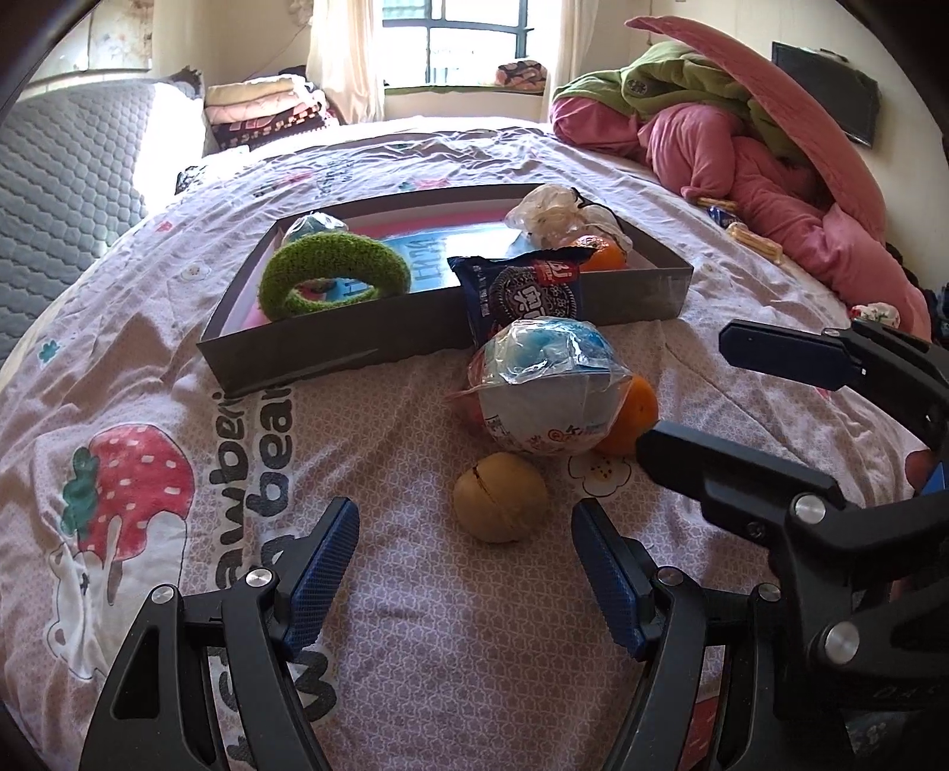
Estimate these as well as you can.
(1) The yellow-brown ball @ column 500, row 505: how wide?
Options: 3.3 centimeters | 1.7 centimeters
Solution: 3.3 centimeters
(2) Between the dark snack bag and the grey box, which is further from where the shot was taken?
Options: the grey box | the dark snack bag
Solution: the grey box
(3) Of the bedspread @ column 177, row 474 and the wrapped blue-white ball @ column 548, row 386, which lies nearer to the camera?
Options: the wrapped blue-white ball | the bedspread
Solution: the wrapped blue-white ball
